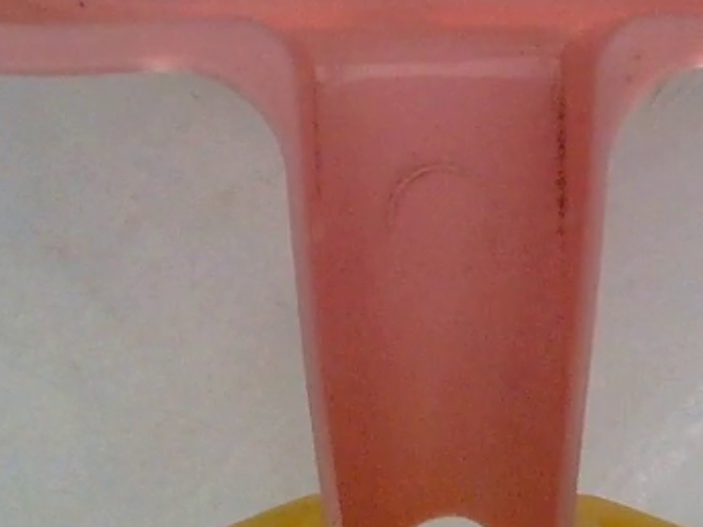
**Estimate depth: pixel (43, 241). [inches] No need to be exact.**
6 inches

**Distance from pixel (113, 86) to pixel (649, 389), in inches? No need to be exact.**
4 inches

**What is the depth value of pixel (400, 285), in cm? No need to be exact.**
7 centimeters

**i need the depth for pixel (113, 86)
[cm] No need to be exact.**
14 centimeters

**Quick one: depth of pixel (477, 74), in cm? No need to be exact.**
7 centimeters

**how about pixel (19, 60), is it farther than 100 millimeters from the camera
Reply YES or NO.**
NO

